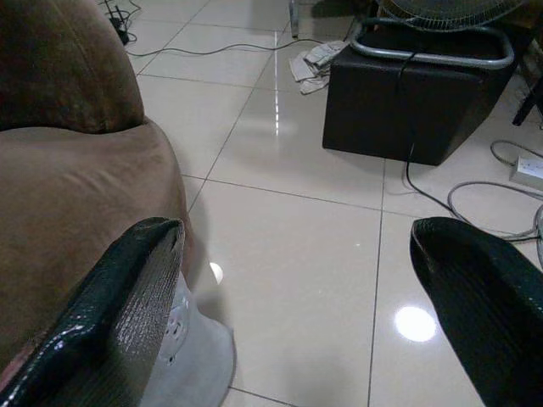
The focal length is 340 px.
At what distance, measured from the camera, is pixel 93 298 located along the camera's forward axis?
0.061 meters

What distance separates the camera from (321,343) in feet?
2.415

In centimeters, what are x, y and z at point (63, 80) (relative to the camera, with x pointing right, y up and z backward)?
(-36.6, 21.4, -60.5)

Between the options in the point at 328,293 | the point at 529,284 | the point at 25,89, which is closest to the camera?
the point at 529,284

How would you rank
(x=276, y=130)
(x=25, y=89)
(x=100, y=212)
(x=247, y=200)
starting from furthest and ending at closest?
(x=276, y=130)
(x=247, y=200)
(x=25, y=89)
(x=100, y=212)

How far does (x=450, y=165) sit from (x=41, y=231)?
103.0 centimetres

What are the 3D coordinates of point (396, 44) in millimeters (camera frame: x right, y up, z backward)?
(322, 405, -880)

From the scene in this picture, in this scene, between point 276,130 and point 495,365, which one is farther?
point 276,130

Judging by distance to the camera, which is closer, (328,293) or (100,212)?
(100,212)

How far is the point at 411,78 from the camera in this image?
2.799ft

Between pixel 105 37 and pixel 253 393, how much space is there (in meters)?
0.708

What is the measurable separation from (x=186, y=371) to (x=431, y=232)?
1.642 ft

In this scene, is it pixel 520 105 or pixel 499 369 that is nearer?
pixel 499 369

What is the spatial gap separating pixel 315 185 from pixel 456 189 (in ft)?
1.307

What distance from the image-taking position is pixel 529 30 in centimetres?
98.4

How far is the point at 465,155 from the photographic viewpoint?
3.454ft

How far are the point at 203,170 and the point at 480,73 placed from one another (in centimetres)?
78.5

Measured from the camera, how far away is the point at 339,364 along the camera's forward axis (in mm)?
709

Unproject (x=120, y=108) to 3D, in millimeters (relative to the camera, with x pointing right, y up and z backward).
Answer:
(-283, 176, -648)

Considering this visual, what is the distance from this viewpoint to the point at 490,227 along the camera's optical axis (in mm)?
885

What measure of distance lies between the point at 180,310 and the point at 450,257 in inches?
17.06

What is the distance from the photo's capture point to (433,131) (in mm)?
941

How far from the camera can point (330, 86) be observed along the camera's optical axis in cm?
94.2
